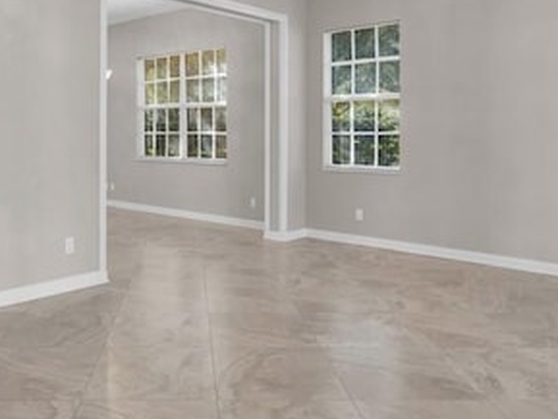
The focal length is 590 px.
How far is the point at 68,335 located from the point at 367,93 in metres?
4.34

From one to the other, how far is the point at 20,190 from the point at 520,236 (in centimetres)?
436

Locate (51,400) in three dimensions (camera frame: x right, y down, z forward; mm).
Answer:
(-1040, 860, 2674)

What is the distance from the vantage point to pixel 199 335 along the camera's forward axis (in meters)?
3.64

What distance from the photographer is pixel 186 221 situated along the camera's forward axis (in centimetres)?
812

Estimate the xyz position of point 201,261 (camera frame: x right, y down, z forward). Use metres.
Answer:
(-0.75, 0.48, 5.65)

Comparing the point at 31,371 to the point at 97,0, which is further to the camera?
the point at 97,0

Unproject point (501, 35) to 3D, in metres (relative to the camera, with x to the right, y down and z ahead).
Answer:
(2.02, -1.63, 5.67)

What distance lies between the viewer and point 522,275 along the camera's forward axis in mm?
5594

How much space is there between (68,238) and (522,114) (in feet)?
13.5

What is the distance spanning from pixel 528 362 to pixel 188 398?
1.86 meters

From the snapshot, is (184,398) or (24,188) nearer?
(184,398)

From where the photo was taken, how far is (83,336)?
3497 millimetres

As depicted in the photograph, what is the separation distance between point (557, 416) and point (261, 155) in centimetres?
510

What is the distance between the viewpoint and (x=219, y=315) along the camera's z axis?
404 cm

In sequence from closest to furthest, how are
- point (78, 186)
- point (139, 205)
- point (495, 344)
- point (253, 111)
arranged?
point (495, 344), point (78, 186), point (253, 111), point (139, 205)

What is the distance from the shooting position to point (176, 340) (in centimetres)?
352

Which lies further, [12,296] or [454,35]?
[454,35]

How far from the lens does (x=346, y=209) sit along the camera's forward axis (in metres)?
6.83

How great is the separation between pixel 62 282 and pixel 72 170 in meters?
0.85

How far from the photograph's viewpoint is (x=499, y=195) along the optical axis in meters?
5.84

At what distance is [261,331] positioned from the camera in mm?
3777

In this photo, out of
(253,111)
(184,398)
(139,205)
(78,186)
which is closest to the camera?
(184,398)
